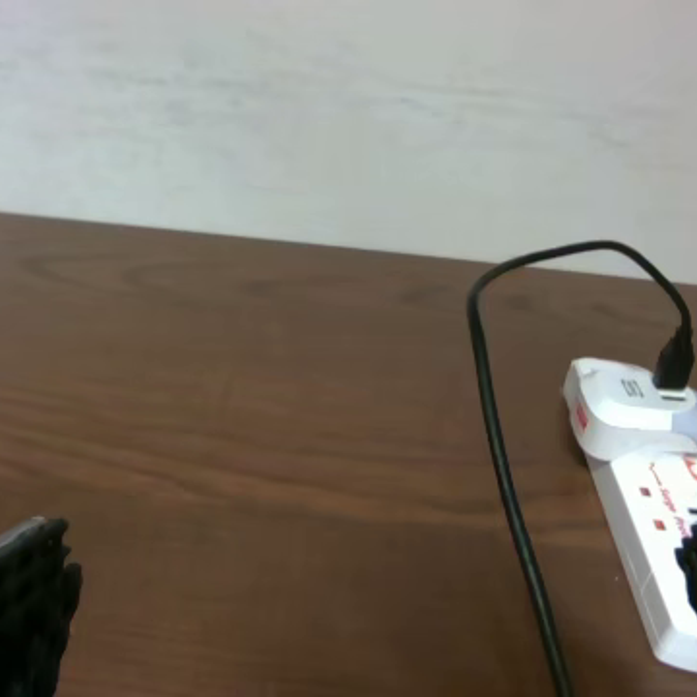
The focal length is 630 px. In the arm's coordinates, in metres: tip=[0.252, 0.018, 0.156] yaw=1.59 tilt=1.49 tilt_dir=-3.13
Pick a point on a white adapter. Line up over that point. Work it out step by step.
White adapter: at (643, 426)
Spot straight below the gripper: below the image
Error right in the image ≈ 0.151 m
Error up in the image ≈ 0.198 m
Image right, in the arm's axes = (cos(yaw), sin(yaw)) = (cos(1.59), sin(1.59)) = (-0.019, 1.000)
Image up, in the arm's axes = (-sin(yaw), cos(yaw)) = (-1.000, -0.019)
Move = error right · image right + error up · image up = 0.151 · (-0.019, 1.000) + 0.198 · (-1.000, -0.019) = (-0.201, 0.147) m
New position = tip + move = (0.252, 0.018) + (-0.201, 0.147) = (0.051, 0.165) m
Distance to move = √((-0.201)² + 0.147²) = 0.249 m
Lined up to begin with (within 0.02 m)? 0.249 ≥ 0.02, so no
